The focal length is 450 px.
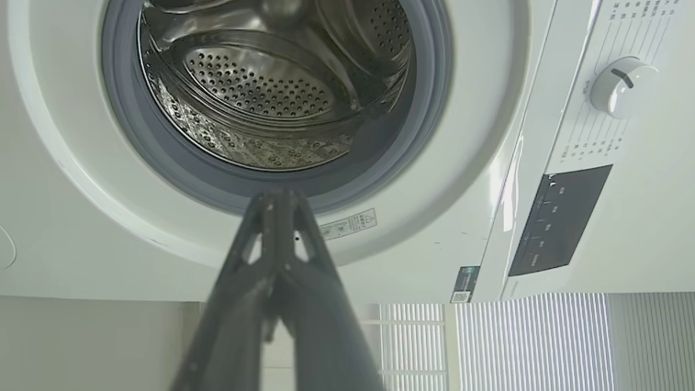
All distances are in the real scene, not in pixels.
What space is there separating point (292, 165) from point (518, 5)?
28.5 centimetres

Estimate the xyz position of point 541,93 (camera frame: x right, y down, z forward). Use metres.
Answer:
(0.185, -0.100, 0.458)

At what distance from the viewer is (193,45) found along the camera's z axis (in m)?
0.449

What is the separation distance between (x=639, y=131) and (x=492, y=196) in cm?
17.0

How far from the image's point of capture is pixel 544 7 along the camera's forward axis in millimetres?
409

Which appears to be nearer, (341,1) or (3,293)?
(341,1)

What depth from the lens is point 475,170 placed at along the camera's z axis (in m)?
0.508

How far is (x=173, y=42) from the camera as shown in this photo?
1.456 feet

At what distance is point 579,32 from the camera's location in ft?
1.400

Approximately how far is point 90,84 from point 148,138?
80 mm

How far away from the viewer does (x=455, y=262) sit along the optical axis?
1.897 ft

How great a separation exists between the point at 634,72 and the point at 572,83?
5.2 centimetres

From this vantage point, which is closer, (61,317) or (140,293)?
(140,293)

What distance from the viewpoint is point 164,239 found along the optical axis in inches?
21.36

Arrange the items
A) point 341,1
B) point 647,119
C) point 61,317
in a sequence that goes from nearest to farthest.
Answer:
point 341,1 → point 647,119 → point 61,317

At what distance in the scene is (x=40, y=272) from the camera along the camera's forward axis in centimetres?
55.8

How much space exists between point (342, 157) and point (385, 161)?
0.050m

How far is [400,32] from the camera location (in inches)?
17.01

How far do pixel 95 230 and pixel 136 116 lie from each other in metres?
0.165

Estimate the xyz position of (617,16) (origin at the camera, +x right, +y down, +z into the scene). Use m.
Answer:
(0.240, -0.161, 0.424)

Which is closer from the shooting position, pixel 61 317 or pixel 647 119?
pixel 647 119

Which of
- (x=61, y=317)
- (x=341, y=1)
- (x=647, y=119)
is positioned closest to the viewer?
(x=341, y=1)

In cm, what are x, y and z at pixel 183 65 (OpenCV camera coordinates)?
(-17.5, -13.9, 45.7)
